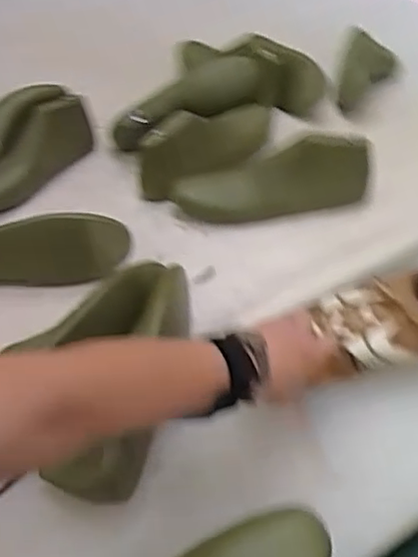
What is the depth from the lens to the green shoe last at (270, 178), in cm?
85.2
